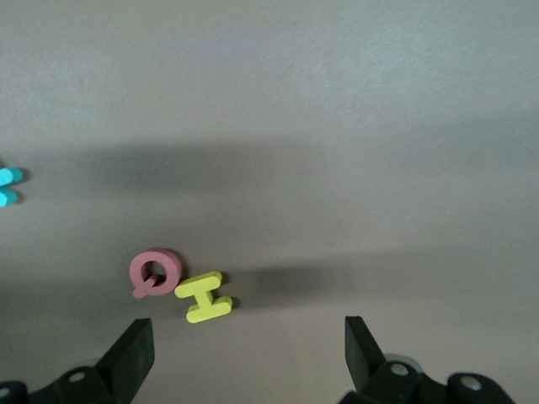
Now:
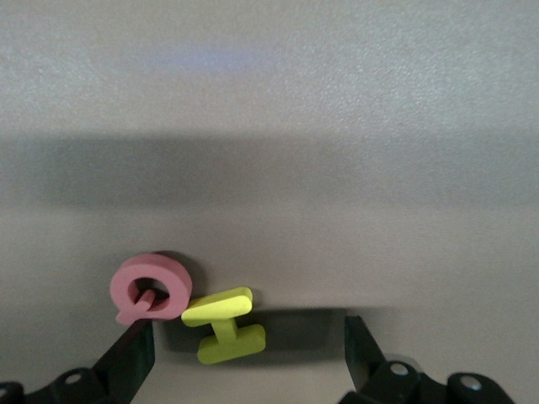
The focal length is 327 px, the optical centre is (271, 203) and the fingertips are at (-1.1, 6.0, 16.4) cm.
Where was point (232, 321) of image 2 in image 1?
[208, 293]
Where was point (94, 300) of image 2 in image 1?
[119, 277]
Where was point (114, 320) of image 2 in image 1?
[132, 294]
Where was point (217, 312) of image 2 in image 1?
[197, 287]
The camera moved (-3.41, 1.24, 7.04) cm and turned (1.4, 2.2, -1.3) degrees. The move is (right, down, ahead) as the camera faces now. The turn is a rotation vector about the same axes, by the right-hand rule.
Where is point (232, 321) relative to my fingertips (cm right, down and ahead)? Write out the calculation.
Match in image 1: (208, 293)
Lens distortion: small
With the camera's turn undone = (208, 293) rotated by (-1.4, -2.2, 1.3) degrees = (192, 301)
Shift in x = 192 - 232 = -40 px
Pixels from centre = 192 - 271 = -79 px
Depth = (focal length · move right - pixels from centre · move ahead) / shift = (327 · (-3.41) - (-79) · 7.04) / (-40) = (-1115.07 - (-556.16)) / (-40) = -558.91 / (-40) = 14.0 cm
Right of the camera = (x - centre x) · depth / focal length = (232 - 271) · 14.0 / 327 = -1.7 cm
Down from the camera = (y - centre y) · depth / focal length = (321 - 203) · 14.0 / 327 = 5.1 cm
From the fingertips = (right, down, depth) - fingertips = (-1.7, 5.1, 14.0) - (-1.1, 6.0, 16.4) = (-0.6, -0.9, -2.4) cm
Between the fingers? maybe
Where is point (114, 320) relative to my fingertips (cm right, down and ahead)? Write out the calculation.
Match in image 1: (132, 294)
Lens distortion: small
With the camera's turn undone = (132, 294) rotated by (-1.4, -2.2, 1.3) degrees = (114, 301)
Shift in y = 301 - 320 = -19 px
Pixels from centre = 301 - 203 = 98 px
Depth = (focal length · move down - pixels from centre · move ahead) / shift = (327 · 1.24 - 98 · 7.04) / (-19) = (405.48 - 689.92) / (-19) = -284.44 / (-19) = 15.0 cm
Right of the camera = (x - centre x) · depth / focal length = (114 - 271) · 15.0 / 327 = -7.2 cm
Down from the camera = (y - centre y) · depth / focal length = (320 - 203) · 15.0 / 327 = 5.4 cm
From the fingertips = (right, down, depth) - fingertips = (-7.2, 5.4, 15.0) - (-1.1, 6.0, 16.4) = (-6.1, -0.6, -1.4) cm
Between the fingers? no
